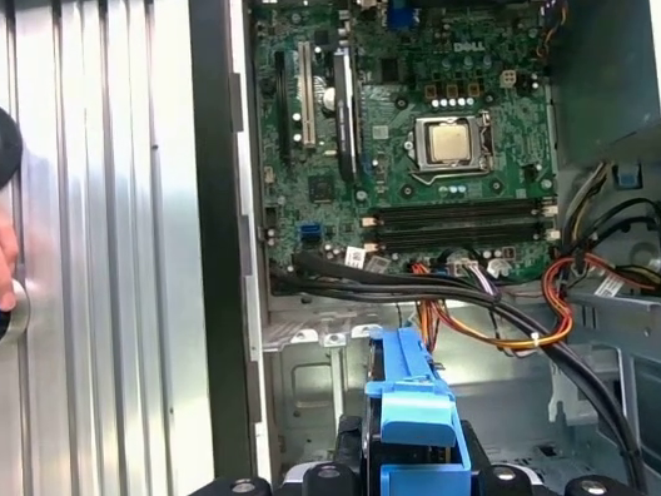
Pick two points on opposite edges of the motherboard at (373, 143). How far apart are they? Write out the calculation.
Physical size ≈ 24.5 cm
Opposite edges: (261, 143), (550, 143)
Apparent size = 550 - 261 = 289 px
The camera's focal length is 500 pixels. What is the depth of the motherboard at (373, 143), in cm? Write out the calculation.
Depth = focal length · physical size / apparent size = 500 · 24.5 / 289 = 42.4 cm
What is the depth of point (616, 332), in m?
0.333
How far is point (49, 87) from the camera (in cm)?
42.7
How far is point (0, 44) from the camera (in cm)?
42.7
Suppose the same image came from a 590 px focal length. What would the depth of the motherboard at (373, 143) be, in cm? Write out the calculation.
Depth = focal length · physical size / apparent size = 590 · 24.5 / 289 = 50.0 cm
